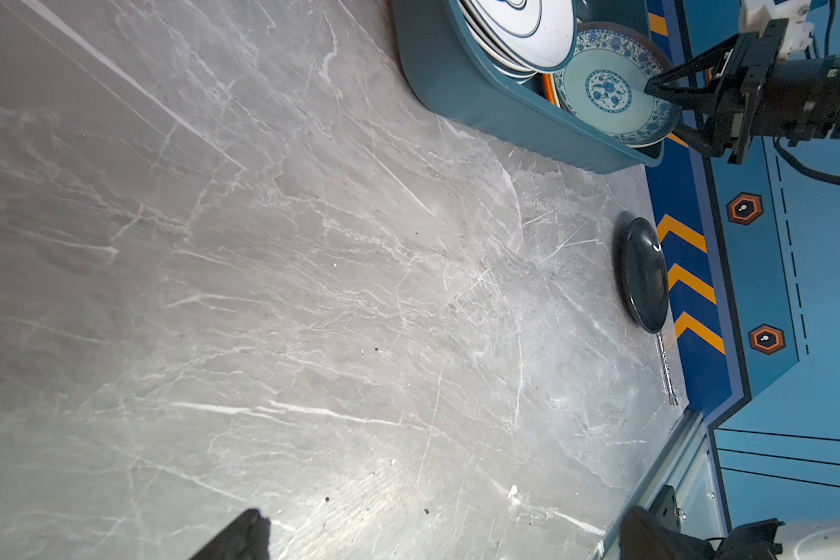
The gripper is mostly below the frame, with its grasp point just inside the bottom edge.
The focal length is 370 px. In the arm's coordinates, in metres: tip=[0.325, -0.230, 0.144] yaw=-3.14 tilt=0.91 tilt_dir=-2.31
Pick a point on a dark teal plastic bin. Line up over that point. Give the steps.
Dark teal plastic bin: at (456, 82)
Where the gripper would land: (277, 457)
Offset right in the image: about 0.084 m
Offset up in the image: about 0.220 m
Image right, in the arm's axes = (cos(yaw), sin(yaw)) = (cos(-3.14), sin(-3.14)) = (-1.000, -0.002)
Image up, in the arm's axes = (-sin(yaw), cos(yaw)) = (0.002, -1.000)
Move = offset right * image right + offset up * image up = 0.084 * (-1.000, -0.002) + 0.220 * (0.002, -1.000) = (-0.084, -0.220) m
Goal = tip + move = (0.325, -0.230) + (-0.084, -0.220) = (0.241, -0.450) m
Distance to move = sqrt((-0.084)^2 + (-0.220)^2) = 0.235 m
Lined up already (within 0.02 m)? 0.235 >= 0.02, so no
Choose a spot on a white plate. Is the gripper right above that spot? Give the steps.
White plate: at (543, 50)
Where the gripper would land: (277, 457)
Offset right in the image: about 0.184 m
Offset up in the image: about 0.302 m
Image right, in the arm's axes = (cos(yaw), sin(yaw)) = (cos(-3.14), sin(-3.14)) = (-1.000, -0.002)
Image up, in the arm's axes = (-sin(yaw), cos(yaw)) = (0.002, -1.000)
Move = offset right * image right + offset up * image up = 0.184 * (-1.000, -0.002) + 0.302 * (0.002, -1.000) = (-0.183, -0.302) m
Goal = tip + move = (0.325, -0.230) + (-0.183, -0.302) = (0.142, -0.532) m
Distance to move = sqrt((-0.183)^2 + (-0.302)^2) = 0.353 m
Lined up (within 0.02 m)? 0.353 >= 0.02, so no
